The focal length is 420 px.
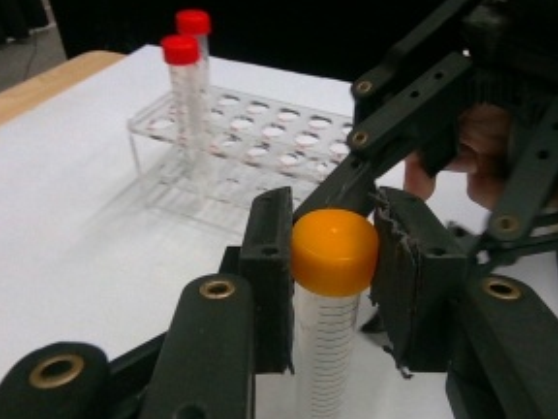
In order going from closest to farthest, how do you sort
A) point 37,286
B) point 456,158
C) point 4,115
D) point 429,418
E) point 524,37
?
1. point 524,37
2. point 456,158
3. point 429,418
4. point 37,286
5. point 4,115

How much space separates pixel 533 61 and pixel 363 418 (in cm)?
17.5

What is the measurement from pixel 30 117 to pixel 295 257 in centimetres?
43.5

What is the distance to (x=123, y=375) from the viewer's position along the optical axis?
65 mm

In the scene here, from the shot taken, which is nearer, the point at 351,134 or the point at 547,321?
the point at 547,321

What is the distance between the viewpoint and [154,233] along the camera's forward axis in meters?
0.306

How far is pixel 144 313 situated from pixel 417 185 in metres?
0.174

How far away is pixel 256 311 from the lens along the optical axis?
0.076m

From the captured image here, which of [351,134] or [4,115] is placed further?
[4,115]

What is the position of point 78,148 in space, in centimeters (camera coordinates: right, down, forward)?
(-18.1, -5.5, 38.7)

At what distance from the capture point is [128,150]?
38.6 centimetres

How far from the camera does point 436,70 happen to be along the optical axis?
14.7 cm

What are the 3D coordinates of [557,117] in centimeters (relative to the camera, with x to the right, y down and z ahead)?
(8.1, -2.7, 11.9)

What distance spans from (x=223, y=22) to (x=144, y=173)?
84.6 centimetres

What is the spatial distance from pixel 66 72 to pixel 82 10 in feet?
3.060

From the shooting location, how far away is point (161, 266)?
11.09 inches

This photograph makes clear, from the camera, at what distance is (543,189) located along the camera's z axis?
0.113 meters

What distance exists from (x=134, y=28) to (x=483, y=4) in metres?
1.425

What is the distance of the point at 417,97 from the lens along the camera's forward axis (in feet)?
0.481

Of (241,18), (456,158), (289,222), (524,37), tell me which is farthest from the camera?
(241,18)

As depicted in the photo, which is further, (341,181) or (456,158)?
(456,158)

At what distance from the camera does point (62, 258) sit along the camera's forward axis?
0.286 meters

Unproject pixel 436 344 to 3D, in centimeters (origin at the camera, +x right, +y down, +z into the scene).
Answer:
(2.9, 2.5, 7.6)
